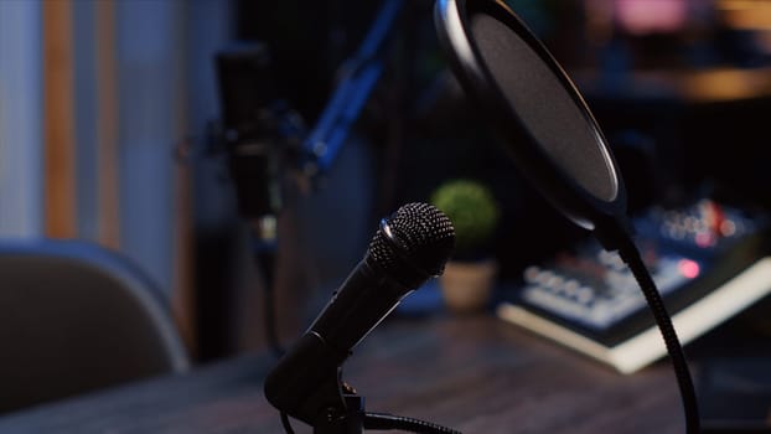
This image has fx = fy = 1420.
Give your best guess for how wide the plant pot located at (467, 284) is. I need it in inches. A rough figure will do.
around 3 in
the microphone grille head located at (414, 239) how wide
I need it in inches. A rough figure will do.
around 2 in
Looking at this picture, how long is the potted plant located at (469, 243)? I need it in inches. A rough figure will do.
around 5 in
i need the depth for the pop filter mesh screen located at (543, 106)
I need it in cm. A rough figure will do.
around 89 cm
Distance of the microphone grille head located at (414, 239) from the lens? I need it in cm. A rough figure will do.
around 88 cm
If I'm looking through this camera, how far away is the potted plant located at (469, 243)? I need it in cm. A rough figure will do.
around 143 cm
